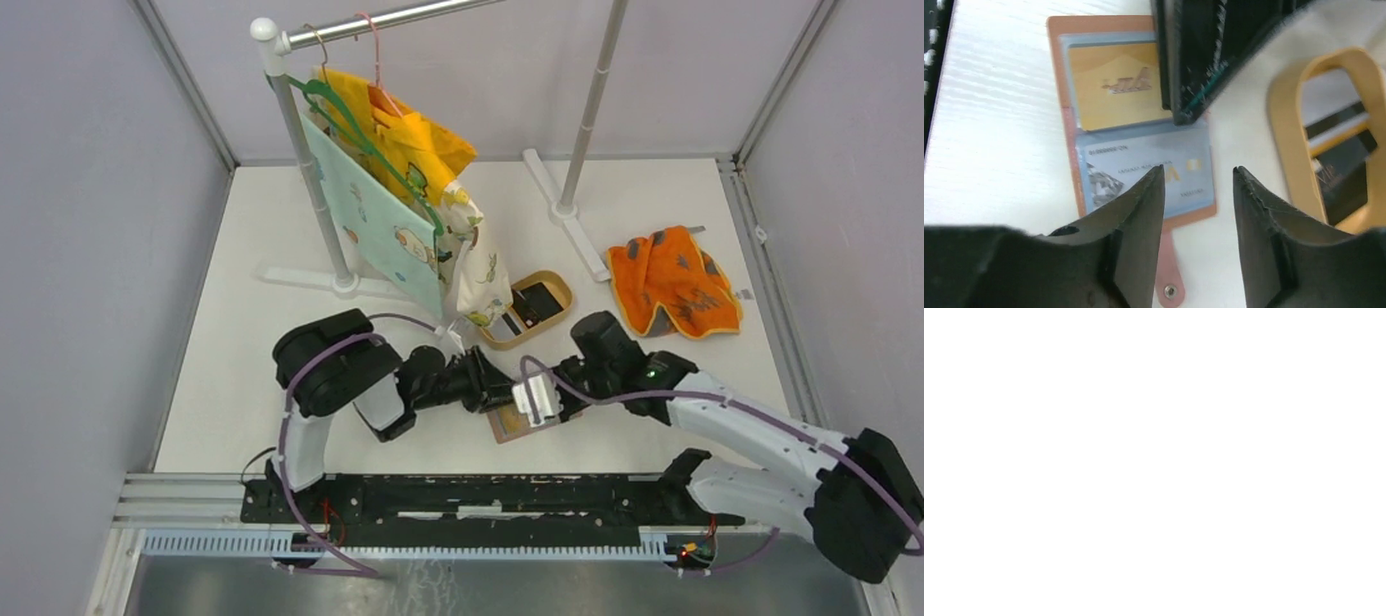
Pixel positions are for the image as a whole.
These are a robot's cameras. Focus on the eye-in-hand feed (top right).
### Is the closest approach of the TCP's axis to the gold card at (1114, 85) within 26 mm?
no

### Robot self-check: advance 110 mm in gripper direction; still short of the tan oval shallow dish at (1287, 144)?
no

### What lateral offset separates the reddish-brown leather card holder at (1142, 125) from the gripper's fingertips?
40 mm to the left

### does the gripper need to shift left to line up with the tan oval shallow dish at (1287, 144)
no

### Along the tool's pointing axis, how far past the tip is the gold card at (1114, 85)?
77 mm

### How far does the reddish-brown leather card holder at (1142, 125) lie from the point of view of this shot?
218 mm

